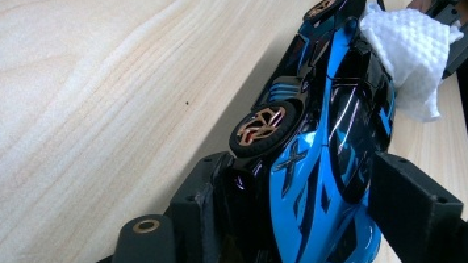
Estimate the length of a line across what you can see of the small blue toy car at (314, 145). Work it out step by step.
Real size ≈ 4.7 cm
Endpoints: (230, 137), (373, 152)
Size in the image = √((373 - 230)² + (152 - 137)²) = 144 px
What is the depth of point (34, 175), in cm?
8.9
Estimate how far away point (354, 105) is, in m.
0.09
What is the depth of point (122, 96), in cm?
11.5
